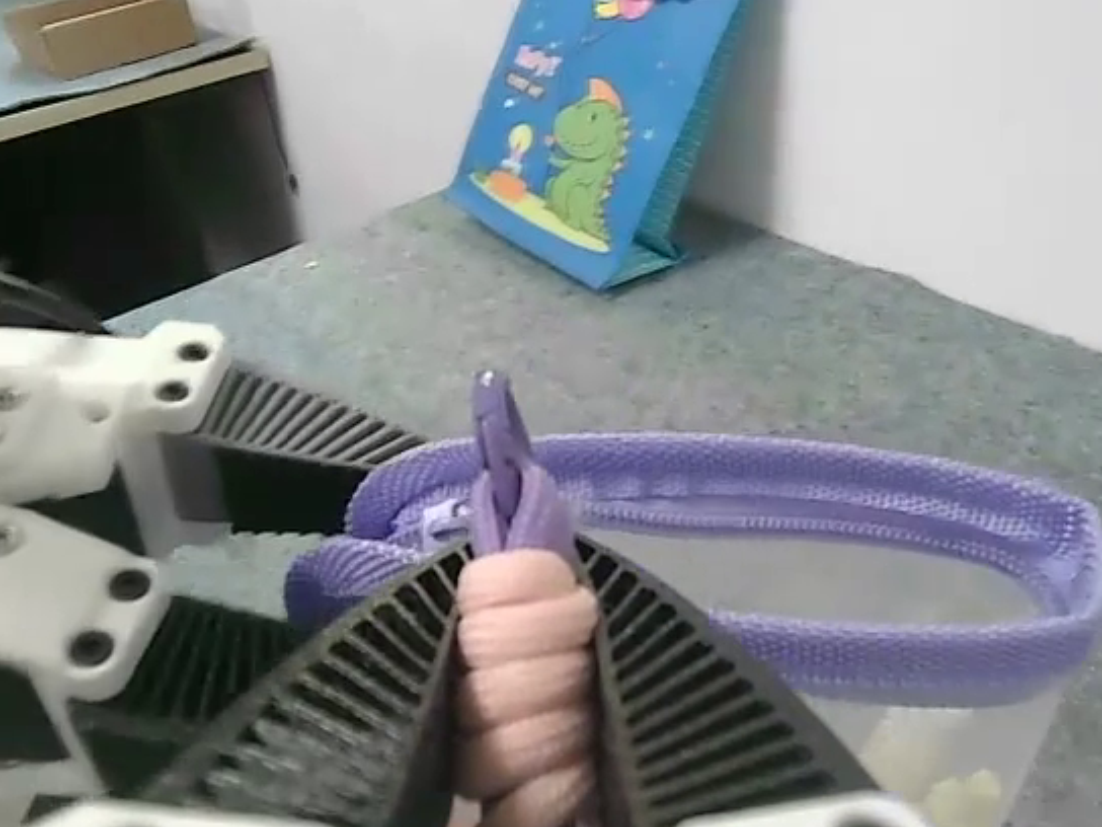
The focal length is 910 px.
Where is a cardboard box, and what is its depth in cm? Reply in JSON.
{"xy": [102, 27], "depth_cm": 110.1}
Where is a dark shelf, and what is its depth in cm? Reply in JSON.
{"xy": [134, 165], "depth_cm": 130.4}
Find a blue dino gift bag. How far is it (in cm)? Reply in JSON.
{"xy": [612, 84], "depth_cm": 61.0}
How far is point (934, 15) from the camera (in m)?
0.509
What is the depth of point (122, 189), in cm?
133.0
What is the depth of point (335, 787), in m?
0.080
